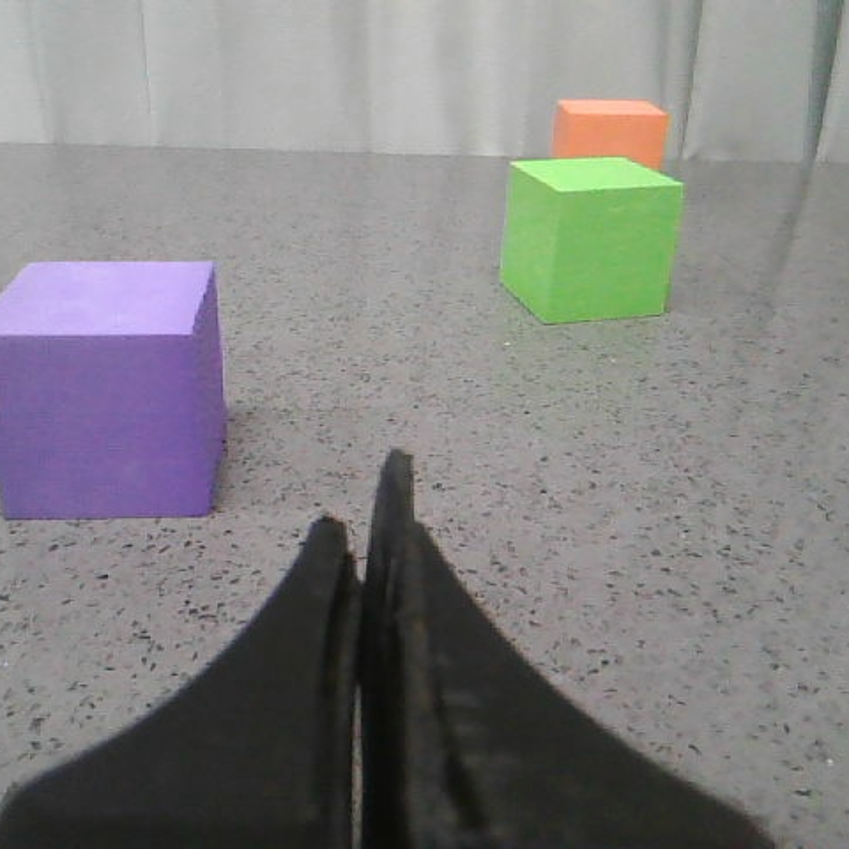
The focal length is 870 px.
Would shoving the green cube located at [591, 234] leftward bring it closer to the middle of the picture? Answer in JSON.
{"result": "yes"}

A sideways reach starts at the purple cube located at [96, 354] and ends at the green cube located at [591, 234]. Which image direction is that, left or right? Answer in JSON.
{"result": "right"}

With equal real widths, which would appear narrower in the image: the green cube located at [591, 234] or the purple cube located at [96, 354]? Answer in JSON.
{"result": "the green cube"}

